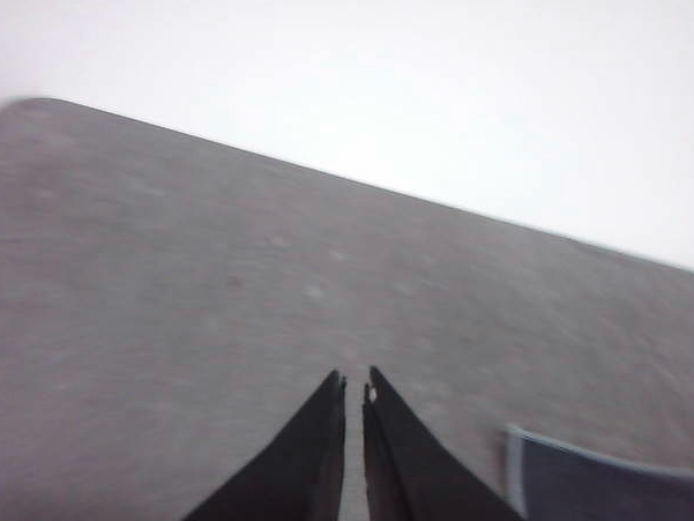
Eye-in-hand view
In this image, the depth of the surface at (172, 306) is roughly 45.1 cm.
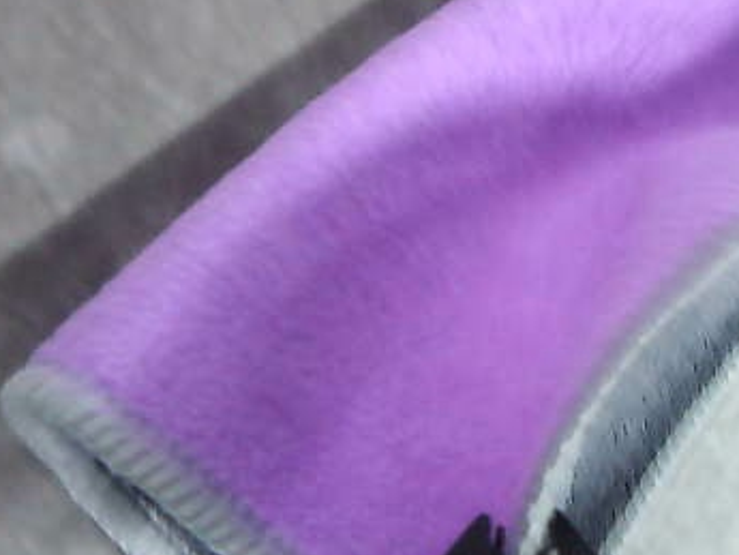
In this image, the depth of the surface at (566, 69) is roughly 19.7 cm.
